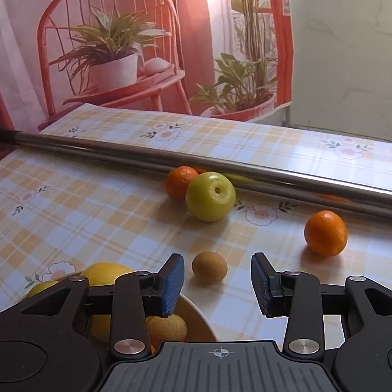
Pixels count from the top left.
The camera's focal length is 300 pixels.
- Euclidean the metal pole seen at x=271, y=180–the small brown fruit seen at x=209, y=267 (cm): 12
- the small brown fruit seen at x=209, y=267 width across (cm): 3
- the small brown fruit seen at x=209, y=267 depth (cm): 23
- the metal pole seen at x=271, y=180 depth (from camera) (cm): 30
